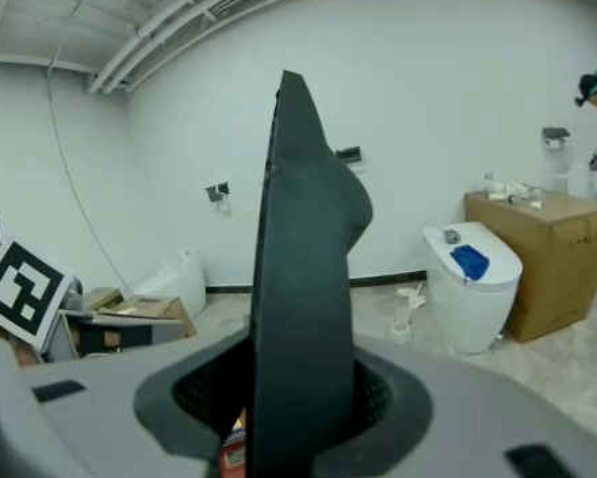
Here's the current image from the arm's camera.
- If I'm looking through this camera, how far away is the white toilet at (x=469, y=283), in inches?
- 26.7 inches
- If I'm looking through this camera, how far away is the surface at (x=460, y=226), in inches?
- 42.0 inches
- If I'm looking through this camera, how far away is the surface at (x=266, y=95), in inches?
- 51.6 inches
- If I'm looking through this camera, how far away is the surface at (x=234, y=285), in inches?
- 77.6 inches
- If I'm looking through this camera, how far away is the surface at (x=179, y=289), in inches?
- 61.2 inches
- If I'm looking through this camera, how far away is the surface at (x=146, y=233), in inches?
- 74.4 inches
